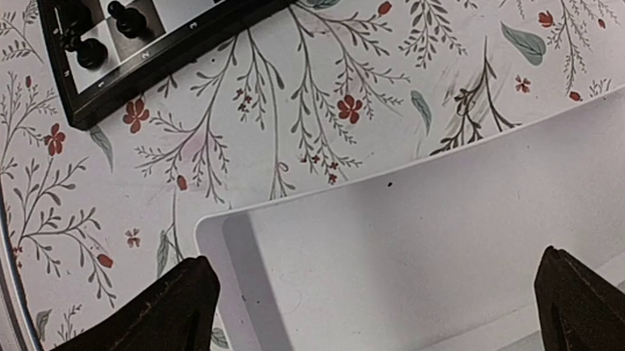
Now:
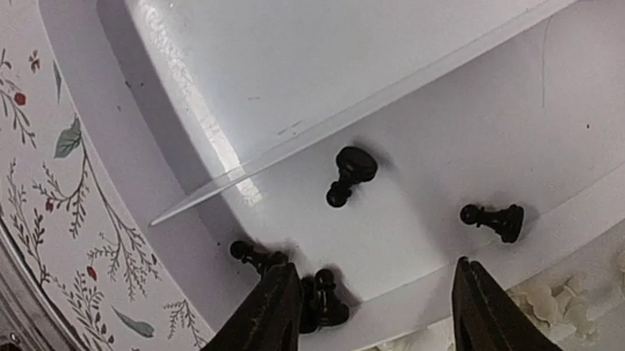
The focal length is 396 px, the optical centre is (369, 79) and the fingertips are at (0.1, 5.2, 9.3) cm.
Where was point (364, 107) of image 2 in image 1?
[436, 350]
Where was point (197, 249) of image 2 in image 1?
out of view
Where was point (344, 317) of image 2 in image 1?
out of view
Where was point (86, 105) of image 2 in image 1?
[227, 315]
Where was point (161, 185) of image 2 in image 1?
out of view
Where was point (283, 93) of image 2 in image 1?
[379, 332]
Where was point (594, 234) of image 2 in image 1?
out of view
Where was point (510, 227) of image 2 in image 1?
out of view
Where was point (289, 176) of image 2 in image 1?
out of view
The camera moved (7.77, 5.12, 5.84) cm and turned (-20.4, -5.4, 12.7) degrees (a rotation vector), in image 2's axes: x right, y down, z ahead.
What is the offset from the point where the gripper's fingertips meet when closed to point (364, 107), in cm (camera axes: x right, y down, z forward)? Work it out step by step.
Match in image 1: (436, 350)
Lens distortion: too large to triangulate
Estimated depth ≈ 14.7 cm
Right of the camera = (x - centre x) × depth / focal length = (364 - 369) × 14.7 / 396 = -0.2 cm
Down from the camera = (y - centre y) × depth / focal length = (107 - 79) × 14.7 / 396 = 1.0 cm
From the fingertips = (right, down, depth) - fingertips = (-0.2, 1.0, 14.7) - (0.1, 5.2, 9.3) = (-0.3, -4.2, 5.4) cm
Between the fingers? no
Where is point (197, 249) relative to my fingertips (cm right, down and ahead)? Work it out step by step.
Match in image 1: out of view, so can't triangulate
Estimated depth ≈ 14.3 cm
Right of the camera ≈ -7.1 cm
Down from the camera ≈ 7.1 cm
From the fingertips = (right, down, depth) - fingertips = (-7.1, 7.1, 14.3) - (0.1, 5.2, 9.3) = (-7.2, 1.9, 5.0) cm
Between the fingers? no
